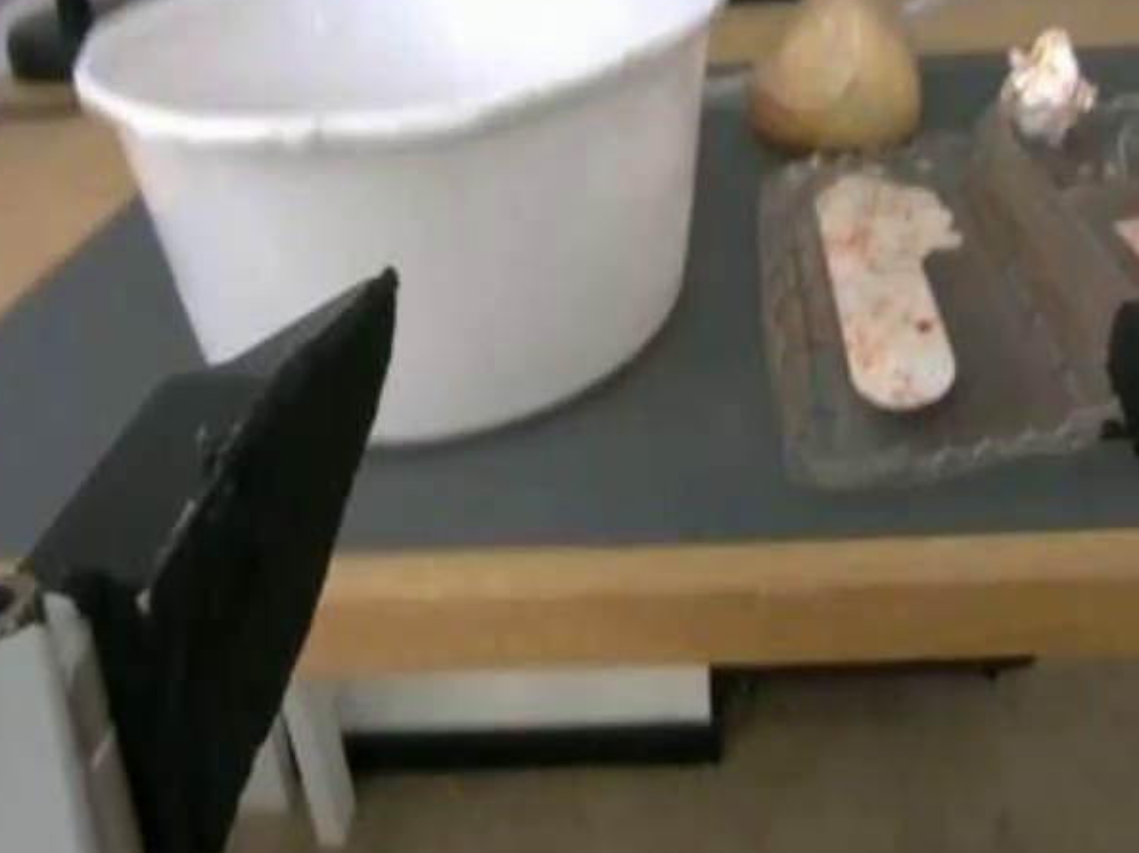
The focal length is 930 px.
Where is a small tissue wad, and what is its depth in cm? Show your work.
Position in the image: (1046, 85)
Edges: (1024, 48), (1067, 131)
Span in the image = √((1067 − 1024)² + (131 − 48)²) = 93 px
Physical span ≈ 4.7 cm
Distance = focal length × physical span ÷ span in the image = 930 × 4.7 ÷ 93 = 47.0 cm
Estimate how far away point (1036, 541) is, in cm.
26.1
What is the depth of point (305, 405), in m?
0.099
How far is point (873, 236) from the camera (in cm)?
37.2
